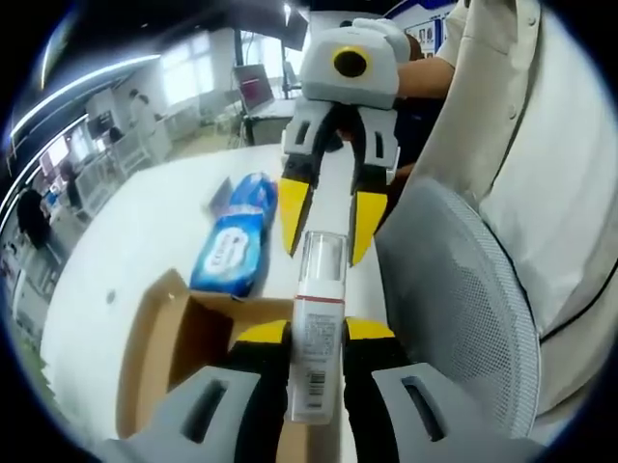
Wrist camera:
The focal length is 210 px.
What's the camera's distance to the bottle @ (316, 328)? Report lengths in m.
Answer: About 0.099 meters.
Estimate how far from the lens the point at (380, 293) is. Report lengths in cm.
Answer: 30.2 centimeters or so.
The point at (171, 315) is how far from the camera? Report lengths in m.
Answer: The point at (171, 315) sits about 0.219 meters away.
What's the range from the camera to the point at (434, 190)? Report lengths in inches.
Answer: It's about 10.6 inches away.
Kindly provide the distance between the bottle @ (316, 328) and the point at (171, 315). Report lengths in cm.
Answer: Close to 25.0 centimeters.
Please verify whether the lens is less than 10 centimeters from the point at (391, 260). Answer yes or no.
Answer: no
